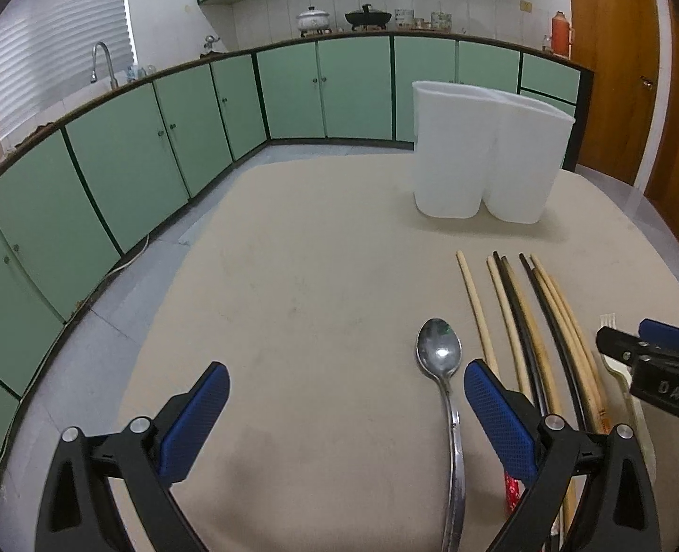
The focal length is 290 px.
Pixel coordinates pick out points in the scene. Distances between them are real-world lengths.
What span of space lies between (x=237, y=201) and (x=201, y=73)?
4.835 ft

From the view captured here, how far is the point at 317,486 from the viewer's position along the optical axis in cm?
11.7

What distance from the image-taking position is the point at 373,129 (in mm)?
1663

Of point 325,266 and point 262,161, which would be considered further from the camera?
point 262,161

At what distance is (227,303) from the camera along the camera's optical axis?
0.209 m

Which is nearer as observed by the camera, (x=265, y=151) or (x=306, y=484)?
(x=306, y=484)

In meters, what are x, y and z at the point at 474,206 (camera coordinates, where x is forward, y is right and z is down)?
(0.255, 0.131, -0.068)

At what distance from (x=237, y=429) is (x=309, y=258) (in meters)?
0.143

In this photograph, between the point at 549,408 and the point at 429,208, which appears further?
the point at 429,208

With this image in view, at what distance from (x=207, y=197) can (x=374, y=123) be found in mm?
1103

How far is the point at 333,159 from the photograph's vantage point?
38.1cm

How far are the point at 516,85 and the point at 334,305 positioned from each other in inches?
66.97

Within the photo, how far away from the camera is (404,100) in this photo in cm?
145.3

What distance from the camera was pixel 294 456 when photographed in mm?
129

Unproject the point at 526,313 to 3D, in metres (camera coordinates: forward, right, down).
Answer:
(0.174, 0.133, 0.026)

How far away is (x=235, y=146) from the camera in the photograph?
163.2cm

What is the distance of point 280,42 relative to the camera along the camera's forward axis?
138.6 centimetres
